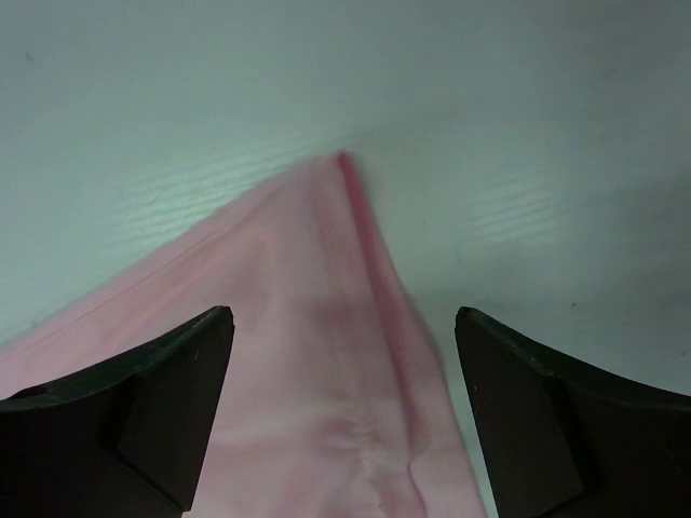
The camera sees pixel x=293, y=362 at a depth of 0.190 meters.
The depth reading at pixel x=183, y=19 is 0.184 meters.
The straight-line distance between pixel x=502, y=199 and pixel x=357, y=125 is 0.065 meters.
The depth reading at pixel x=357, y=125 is 0.174 meters.
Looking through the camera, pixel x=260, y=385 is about 0.195 meters away.
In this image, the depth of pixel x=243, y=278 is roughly 0.191 meters.
